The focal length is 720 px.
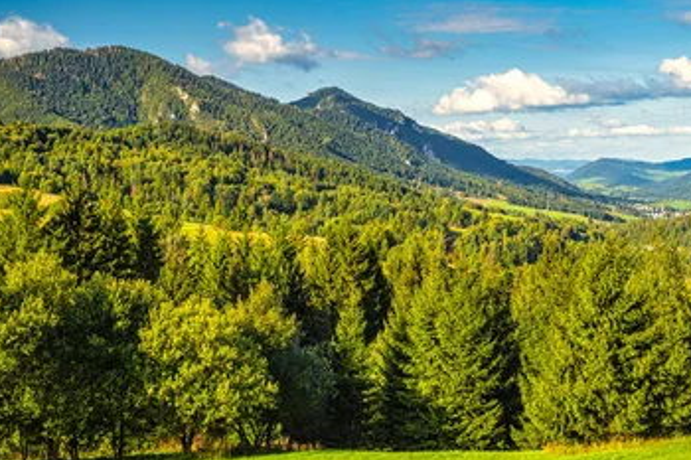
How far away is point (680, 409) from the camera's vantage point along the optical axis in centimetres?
5722

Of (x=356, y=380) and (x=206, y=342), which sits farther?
(x=356, y=380)

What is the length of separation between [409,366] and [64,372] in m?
33.3

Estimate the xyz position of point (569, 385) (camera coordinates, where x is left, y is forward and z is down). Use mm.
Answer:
(-17668, 58164, 12270)

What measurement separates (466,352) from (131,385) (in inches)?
1234

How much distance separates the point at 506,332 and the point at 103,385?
42.6 metres

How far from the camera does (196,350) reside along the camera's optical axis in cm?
5856

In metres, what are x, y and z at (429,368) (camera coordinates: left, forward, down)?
(-8.18, 71.72, 13.49)

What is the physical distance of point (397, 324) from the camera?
265ft

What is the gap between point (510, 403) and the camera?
7295cm

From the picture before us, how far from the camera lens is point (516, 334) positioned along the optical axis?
3153 inches

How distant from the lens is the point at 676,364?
56800mm

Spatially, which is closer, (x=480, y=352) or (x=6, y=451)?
(x=6, y=451)

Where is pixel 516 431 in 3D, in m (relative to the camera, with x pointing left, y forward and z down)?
(-14.81, 64.17, 17.45)

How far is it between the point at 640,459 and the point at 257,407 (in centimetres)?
3017

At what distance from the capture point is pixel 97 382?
5646 centimetres

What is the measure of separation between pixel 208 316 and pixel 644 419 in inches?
1399

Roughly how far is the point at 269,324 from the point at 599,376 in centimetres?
3066

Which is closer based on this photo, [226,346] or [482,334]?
[226,346]

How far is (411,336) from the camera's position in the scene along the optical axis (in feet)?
251

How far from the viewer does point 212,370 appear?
58.2 m
